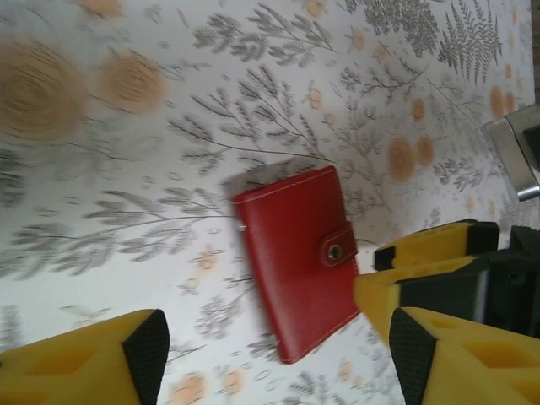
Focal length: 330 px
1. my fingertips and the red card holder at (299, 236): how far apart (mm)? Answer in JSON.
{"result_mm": 103}
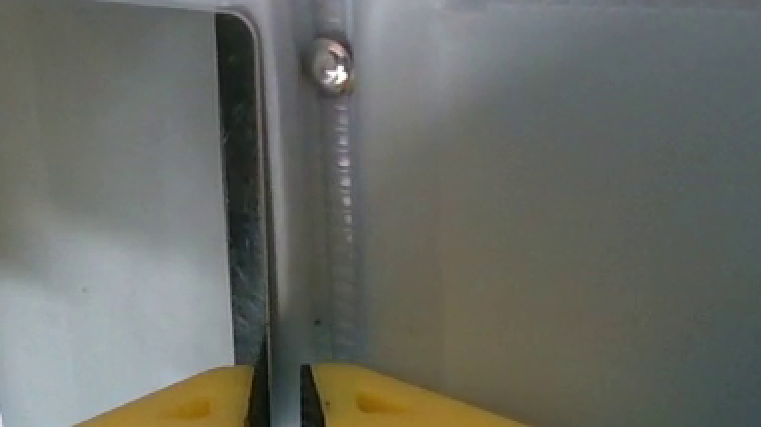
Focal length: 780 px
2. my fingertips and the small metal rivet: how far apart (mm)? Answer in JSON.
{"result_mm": 42}
